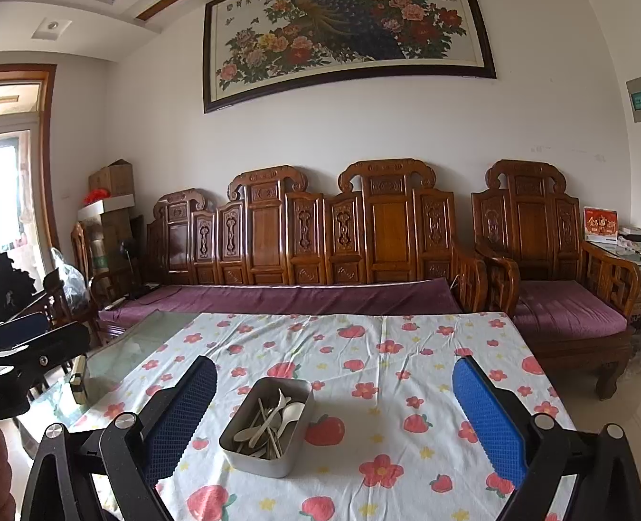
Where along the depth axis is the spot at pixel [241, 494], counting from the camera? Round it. Roughly 34 cm.
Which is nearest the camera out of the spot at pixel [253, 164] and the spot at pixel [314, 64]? The spot at pixel [314, 64].
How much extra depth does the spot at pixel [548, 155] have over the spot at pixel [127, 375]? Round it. Roughly 55 cm.
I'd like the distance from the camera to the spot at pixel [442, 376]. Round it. Roughly 57 cm.
